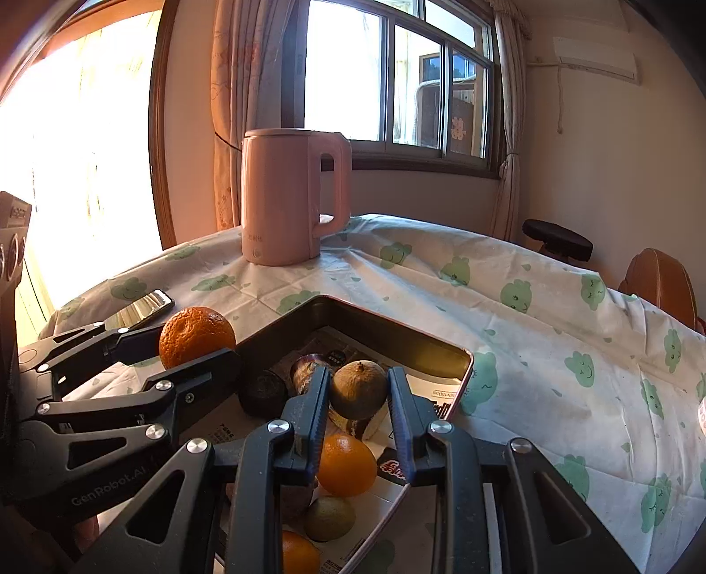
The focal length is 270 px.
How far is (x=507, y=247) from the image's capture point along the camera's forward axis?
0.347m

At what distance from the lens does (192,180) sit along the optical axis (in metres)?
0.805

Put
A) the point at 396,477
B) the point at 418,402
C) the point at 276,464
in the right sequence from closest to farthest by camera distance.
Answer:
the point at 276,464, the point at 418,402, the point at 396,477

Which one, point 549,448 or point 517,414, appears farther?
point 517,414

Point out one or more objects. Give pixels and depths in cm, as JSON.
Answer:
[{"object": "small orange fruit", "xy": [347, 464], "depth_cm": 12.6}, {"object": "smaller brownish-green fruit", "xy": [358, 389], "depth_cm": 10.4}, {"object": "table", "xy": [551, 318], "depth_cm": 28.2}, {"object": "tin tray", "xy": [445, 353], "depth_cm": 19.7}, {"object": "green fruit", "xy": [330, 518], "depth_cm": 10.3}, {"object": "pink kettle", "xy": [294, 194], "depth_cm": 36.8}]

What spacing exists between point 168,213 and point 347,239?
0.834 m

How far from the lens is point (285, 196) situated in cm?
36.5

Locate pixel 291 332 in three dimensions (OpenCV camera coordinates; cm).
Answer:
(-5.7, 2.5, 23.3)

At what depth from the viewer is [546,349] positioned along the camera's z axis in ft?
0.809

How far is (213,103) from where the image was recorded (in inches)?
25.97

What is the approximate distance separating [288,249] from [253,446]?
0.367 m

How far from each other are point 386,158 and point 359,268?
113.0 cm

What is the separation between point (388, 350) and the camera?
23.3cm

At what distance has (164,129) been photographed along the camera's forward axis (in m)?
0.641

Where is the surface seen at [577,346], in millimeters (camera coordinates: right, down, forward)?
(269, 51, 244)

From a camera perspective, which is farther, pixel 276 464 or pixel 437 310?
pixel 437 310

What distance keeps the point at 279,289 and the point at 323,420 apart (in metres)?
0.267

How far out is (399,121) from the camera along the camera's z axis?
4.272 feet
